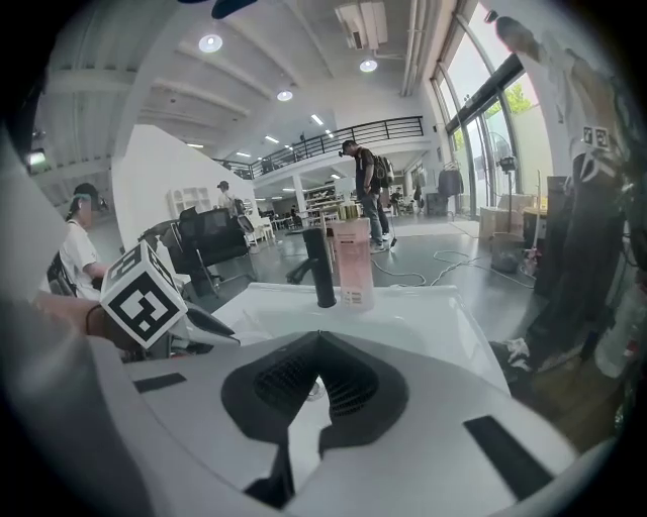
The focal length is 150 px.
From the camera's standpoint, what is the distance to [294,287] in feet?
1.420

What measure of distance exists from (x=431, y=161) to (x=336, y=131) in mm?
3503

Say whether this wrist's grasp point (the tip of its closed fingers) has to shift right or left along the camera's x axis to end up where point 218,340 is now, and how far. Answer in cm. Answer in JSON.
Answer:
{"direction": "left", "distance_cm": 13.9}

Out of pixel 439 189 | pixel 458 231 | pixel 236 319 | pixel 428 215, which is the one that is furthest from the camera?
pixel 428 215

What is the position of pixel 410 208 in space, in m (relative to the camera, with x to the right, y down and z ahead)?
(3.130, -1.696, 4.899)

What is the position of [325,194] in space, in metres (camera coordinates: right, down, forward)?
(0.077, -2.427, 5.774)

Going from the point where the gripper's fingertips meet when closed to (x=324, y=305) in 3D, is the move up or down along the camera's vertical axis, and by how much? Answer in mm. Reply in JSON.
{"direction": "down", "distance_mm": 59}

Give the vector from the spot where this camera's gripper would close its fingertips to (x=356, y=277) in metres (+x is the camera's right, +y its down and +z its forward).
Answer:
(0.070, -0.013, 0.177)

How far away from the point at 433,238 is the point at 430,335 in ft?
8.580

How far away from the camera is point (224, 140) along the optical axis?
4656 mm

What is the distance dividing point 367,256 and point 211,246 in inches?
76.00

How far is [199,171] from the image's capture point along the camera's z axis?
307.9cm

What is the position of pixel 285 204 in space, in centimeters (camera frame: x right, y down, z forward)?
(-157.4, -217.0, 616.0)

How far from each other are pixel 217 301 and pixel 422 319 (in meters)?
1.818

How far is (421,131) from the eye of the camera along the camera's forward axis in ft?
12.438

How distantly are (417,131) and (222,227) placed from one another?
6.249m

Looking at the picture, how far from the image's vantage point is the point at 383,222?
231.0 cm

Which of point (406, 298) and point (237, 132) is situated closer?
point (406, 298)

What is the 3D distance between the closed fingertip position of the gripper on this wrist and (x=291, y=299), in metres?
0.307

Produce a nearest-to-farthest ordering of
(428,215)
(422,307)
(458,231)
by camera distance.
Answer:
1. (422,307)
2. (458,231)
3. (428,215)

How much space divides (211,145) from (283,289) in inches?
295.82

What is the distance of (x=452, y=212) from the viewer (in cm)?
353.5

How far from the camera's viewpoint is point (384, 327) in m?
0.258

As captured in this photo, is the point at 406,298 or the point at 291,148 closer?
the point at 406,298

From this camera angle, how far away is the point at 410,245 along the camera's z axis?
2.047 metres

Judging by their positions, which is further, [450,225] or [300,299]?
[450,225]

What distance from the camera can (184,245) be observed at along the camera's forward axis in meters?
1.799
